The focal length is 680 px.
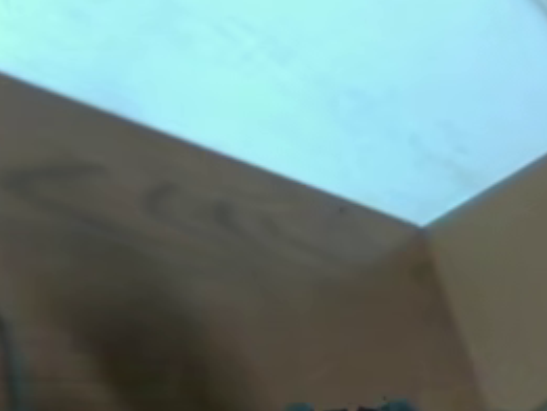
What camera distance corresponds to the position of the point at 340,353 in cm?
75.5

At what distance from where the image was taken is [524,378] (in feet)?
2.969

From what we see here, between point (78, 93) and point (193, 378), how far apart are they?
27.4cm

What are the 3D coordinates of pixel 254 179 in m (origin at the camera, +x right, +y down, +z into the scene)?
(-0.020, -0.031, 0.795)

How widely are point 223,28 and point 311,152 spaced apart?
0.245 meters

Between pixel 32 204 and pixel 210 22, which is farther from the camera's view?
pixel 210 22

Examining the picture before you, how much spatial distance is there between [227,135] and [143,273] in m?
0.210

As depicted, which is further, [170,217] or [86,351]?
[170,217]

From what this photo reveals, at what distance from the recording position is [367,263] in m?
0.899

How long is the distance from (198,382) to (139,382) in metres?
0.060

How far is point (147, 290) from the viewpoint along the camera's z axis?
1.927ft

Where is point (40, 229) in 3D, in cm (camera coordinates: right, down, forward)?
(-17.4, 1.8, 53.5)

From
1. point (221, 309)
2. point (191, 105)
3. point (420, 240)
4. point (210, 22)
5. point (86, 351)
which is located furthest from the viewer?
point (420, 240)

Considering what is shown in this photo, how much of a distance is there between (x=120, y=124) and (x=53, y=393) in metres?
0.276

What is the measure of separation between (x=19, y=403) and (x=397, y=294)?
56.5cm

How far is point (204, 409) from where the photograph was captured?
0.569 meters

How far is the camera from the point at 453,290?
3.301 ft

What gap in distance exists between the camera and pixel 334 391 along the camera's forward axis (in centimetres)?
71.1

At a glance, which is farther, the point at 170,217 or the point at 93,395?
the point at 170,217

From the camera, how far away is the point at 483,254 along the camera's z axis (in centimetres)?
98.5

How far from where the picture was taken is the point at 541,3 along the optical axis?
66.4cm

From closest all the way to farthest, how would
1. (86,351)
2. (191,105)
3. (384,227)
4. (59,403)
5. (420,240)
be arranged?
(59,403) < (86,351) < (191,105) < (384,227) < (420,240)

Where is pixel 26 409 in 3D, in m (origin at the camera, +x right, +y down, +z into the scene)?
(-0.158, 0.132, 0.458)
